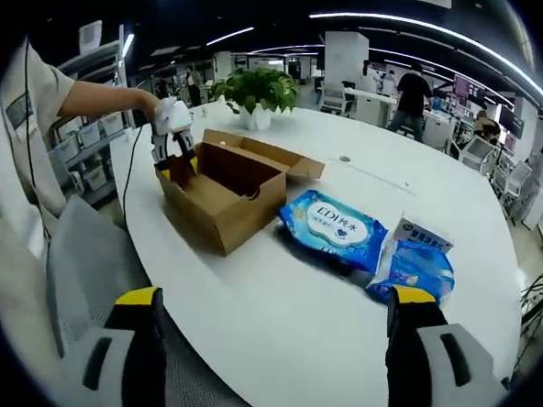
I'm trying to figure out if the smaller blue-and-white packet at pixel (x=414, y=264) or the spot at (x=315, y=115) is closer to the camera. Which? smaller blue-and-white packet at pixel (x=414, y=264)
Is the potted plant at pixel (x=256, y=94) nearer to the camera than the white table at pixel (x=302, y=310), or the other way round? white table
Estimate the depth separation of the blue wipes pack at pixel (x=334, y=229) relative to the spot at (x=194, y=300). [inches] 1.9
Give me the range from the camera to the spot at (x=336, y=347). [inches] 7.1
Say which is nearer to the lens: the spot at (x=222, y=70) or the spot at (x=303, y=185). spot at (x=303, y=185)
